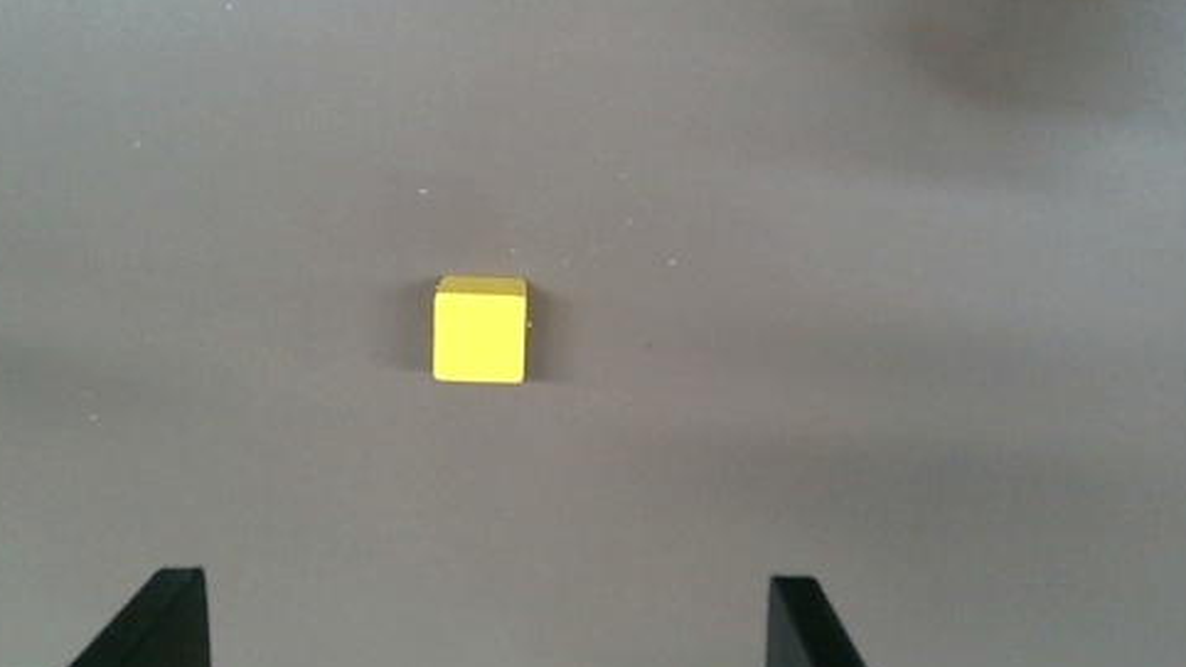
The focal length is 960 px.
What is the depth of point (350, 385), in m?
0.576
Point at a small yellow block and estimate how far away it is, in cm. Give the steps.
Location: (481, 311)
Edges: (434, 328), (524, 331)
Size in pixels = √((524 − 434)² + (331 − 328)²) = 90 px
Real size ≈ 4.9 cm
Depth = focal length × real size / size in pixels = 960 × 4.9 / 90 = 52.3 cm
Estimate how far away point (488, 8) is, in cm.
53.7
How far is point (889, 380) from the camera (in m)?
0.577
